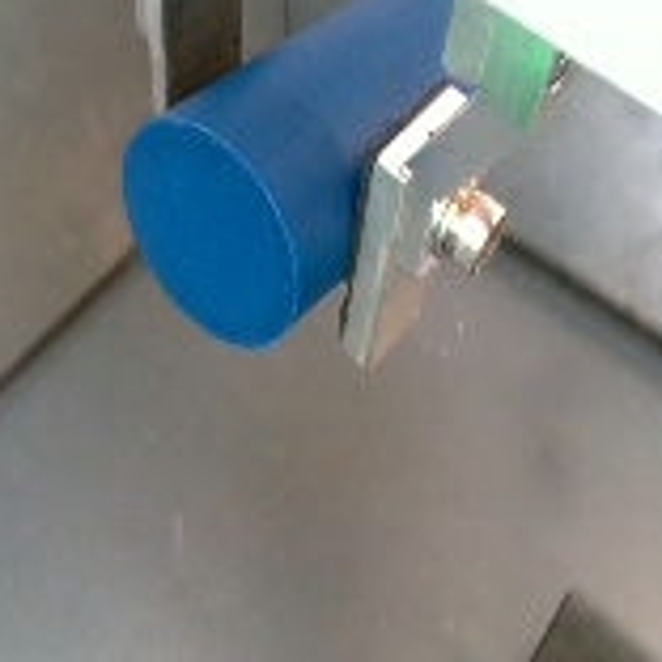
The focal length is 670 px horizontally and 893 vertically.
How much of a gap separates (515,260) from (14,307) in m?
0.224

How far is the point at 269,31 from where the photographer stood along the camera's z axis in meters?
0.350

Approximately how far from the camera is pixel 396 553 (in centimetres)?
24.7

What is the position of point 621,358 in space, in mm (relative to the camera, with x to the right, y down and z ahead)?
(122, 9, 300)

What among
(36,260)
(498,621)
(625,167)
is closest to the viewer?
(498,621)

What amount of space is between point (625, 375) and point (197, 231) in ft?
0.738

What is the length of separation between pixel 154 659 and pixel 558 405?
0.177 m

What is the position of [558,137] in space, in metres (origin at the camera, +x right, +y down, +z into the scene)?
(0.098, -0.063, 0.310)

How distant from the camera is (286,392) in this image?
0.276 meters

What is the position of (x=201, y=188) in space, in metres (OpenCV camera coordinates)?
(-0.025, -0.020, 0.126)

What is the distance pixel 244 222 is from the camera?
0.399 feet

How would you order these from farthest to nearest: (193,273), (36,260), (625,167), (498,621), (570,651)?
1. (625,167)
2. (36,260)
3. (498,621)
4. (570,651)
5. (193,273)

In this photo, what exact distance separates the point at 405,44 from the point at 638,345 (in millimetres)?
201

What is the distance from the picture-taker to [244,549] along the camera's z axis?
0.242 meters

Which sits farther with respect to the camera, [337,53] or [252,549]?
[252,549]

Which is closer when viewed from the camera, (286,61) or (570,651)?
(286,61)

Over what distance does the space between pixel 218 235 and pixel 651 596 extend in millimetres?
200

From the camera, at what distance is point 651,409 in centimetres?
28.8

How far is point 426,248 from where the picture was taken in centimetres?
11.9

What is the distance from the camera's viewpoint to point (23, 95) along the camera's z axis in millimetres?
264

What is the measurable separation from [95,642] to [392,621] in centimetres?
10.4

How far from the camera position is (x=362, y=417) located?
0.898ft

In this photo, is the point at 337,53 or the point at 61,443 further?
the point at 61,443
